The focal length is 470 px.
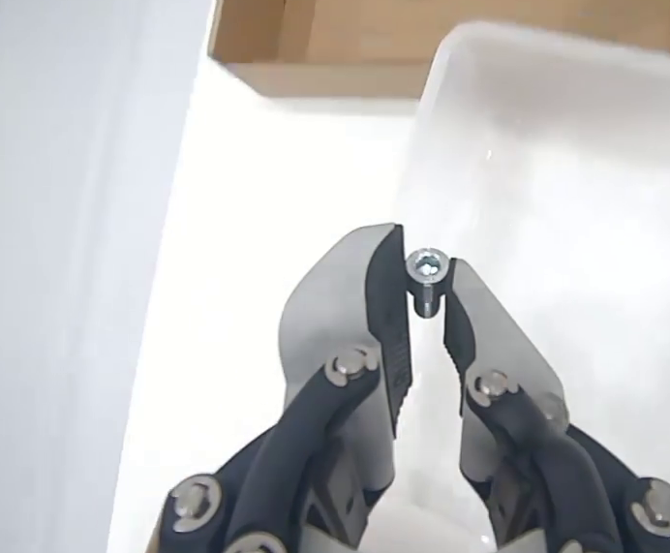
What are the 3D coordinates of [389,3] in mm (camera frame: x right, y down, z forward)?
(40, -206, 338)

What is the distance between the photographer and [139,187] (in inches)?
45.81

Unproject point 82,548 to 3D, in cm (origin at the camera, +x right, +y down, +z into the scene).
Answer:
(-60.6, 65.3, 116.4)

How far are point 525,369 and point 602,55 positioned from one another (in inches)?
8.03

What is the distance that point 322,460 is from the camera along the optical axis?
0.08 metres

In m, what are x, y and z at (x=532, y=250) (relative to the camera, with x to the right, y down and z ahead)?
(0.126, -0.017, 0.284)

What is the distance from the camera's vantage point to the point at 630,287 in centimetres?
26.0

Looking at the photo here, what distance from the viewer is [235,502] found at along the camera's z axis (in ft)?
0.26

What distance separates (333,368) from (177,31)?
4.165ft

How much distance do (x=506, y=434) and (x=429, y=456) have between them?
0.25 meters

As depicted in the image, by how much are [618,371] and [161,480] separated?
370mm

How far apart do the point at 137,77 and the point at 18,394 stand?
2.905 ft

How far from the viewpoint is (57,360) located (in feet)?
4.09

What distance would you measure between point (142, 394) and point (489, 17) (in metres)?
0.41

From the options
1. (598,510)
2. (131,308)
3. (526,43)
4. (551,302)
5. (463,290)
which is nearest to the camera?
(598,510)

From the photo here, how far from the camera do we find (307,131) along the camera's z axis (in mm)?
365

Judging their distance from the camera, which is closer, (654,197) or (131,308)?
(654,197)

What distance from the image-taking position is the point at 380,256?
0.396 feet

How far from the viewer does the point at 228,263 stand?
0.39 m

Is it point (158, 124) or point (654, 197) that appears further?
point (158, 124)

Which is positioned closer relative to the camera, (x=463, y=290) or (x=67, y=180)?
(x=463, y=290)

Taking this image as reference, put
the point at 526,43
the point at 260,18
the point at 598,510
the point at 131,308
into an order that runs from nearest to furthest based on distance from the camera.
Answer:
the point at 598,510, the point at 526,43, the point at 260,18, the point at 131,308

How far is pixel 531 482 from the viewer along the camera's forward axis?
0.07m
